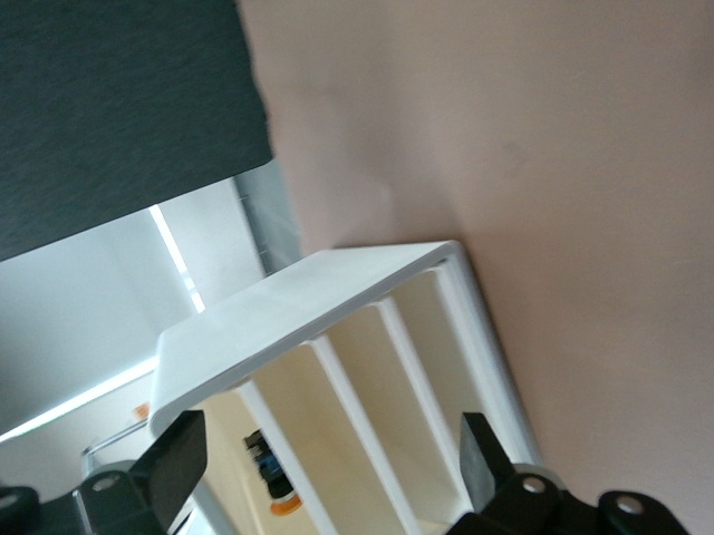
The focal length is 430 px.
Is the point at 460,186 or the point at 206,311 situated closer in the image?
the point at 460,186

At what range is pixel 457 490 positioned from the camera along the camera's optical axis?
0.438m

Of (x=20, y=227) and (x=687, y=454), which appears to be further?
(x=20, y=227)

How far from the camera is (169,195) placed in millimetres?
2671

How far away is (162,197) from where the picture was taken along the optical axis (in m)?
2.655

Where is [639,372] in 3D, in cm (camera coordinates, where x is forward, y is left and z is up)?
(29.6, -19.3, -6.9)

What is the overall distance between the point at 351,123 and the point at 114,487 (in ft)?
1.447

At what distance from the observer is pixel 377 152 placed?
46.3 centimetres

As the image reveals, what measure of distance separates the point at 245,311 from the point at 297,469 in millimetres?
204

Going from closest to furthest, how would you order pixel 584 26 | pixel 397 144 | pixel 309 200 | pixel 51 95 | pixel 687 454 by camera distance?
pixel 584 26 < pixel 687 454 < pixel 397 144 < pixel 309 200 < pixel 51 95

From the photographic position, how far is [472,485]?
13.6cm

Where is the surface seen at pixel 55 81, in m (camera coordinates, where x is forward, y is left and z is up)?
(2.127, 1.515, 0.945)

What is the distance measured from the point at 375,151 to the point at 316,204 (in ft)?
0.771

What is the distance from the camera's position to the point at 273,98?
2.103ft

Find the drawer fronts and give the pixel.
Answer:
(368,412)

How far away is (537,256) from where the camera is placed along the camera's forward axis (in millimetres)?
332

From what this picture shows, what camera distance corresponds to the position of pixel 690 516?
12.31 inches

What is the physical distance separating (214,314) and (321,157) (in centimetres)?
25.4
